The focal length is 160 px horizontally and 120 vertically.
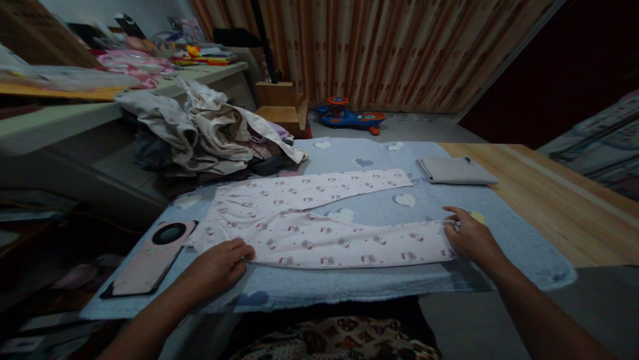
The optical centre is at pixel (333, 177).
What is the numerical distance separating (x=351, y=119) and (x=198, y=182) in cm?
177.1

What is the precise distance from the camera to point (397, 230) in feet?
1.179

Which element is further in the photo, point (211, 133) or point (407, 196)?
point (407, 196)

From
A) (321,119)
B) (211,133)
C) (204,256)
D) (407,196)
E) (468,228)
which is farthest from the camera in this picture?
(321,119)

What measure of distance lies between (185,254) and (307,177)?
0.366 meters

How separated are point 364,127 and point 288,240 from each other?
1861 millimetres

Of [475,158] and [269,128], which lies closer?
[269,128]

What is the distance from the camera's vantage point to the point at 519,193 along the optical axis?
48.4cm

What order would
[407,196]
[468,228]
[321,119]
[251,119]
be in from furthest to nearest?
[321,119] → [407,196] → [251,119] → [468,228]

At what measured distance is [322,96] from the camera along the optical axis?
1.806 meters

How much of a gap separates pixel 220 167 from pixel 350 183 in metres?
0.389

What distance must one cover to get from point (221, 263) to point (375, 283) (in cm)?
28.0

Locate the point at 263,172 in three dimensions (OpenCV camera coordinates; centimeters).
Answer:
(-23.2, -2.1, 51.6)

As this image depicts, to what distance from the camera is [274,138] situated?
1.462ft

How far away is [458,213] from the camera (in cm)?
32.7

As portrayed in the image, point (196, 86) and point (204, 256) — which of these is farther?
point (196, 86)

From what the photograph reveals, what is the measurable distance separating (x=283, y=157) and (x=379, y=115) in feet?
5.515

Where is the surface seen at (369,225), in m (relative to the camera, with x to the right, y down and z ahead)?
(0.091, 0.159, 0.385)

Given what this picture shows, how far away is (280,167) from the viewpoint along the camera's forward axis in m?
0.528

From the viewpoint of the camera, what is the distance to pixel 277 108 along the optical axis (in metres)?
0.853

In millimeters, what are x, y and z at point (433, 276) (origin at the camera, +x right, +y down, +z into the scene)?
(204, 264, 312)

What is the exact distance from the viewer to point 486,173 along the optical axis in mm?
487

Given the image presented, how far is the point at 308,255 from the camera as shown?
1.037ft
